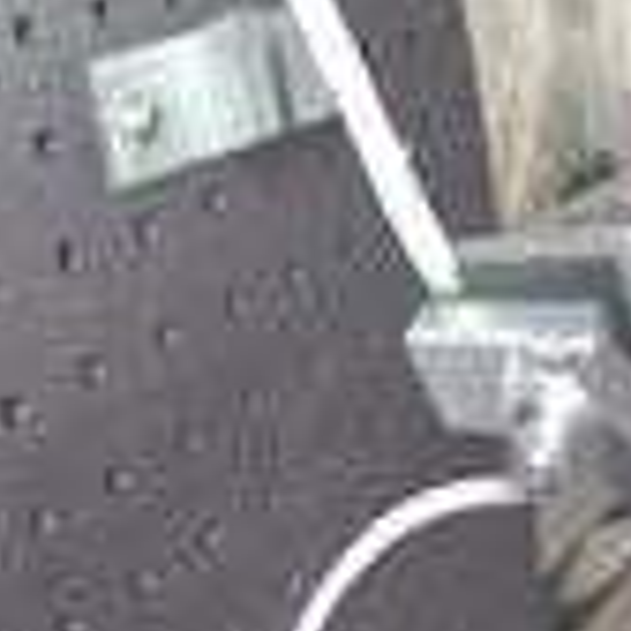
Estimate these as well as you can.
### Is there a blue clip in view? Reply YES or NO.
NO.

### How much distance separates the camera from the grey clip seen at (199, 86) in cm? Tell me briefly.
23 cm from the camera.

